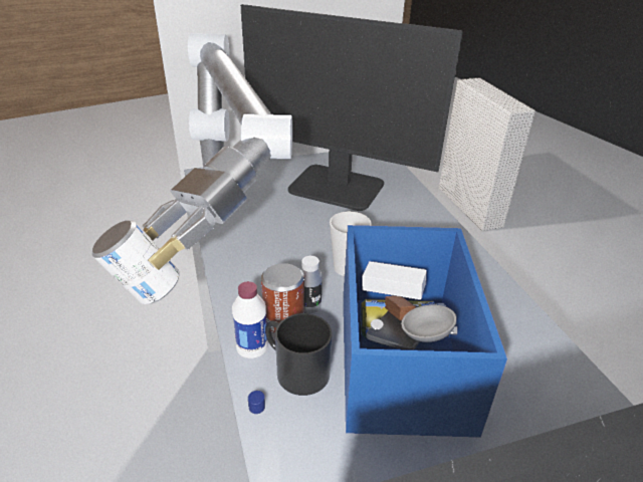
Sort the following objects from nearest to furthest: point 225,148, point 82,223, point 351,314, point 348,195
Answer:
point 351,314 < point 225,148 < point 348,195 < point 82,223

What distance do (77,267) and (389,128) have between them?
162.1cm

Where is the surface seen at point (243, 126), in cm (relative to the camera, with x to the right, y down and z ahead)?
(-12.6, -18.7, 83.9)

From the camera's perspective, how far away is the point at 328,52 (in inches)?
45.89

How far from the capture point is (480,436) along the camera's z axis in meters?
0.76

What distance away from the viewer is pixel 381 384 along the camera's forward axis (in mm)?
699

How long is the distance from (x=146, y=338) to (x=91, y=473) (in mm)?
520

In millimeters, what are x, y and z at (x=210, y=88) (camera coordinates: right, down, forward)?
(-248, -340, 1154)

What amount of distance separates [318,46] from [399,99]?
21.8 cm

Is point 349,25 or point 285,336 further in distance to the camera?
point 349,25

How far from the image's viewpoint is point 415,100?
114.3 centimetres

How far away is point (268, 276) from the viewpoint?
0.88m

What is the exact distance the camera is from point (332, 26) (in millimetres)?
1130

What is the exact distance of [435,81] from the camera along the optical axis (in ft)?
3.62

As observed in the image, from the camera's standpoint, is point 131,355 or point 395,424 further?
point 131,355

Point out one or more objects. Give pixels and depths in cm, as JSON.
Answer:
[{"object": "block", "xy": [394, 280], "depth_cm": 84.3}, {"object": "mug", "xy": [298, 366], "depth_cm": 77.8}, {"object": "monitor", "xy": [352, 92], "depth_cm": 119.3}, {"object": "cylinder", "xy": [256, 402], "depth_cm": 77.7}]

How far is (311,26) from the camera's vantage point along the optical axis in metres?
1.15

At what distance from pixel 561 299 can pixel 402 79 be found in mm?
1403
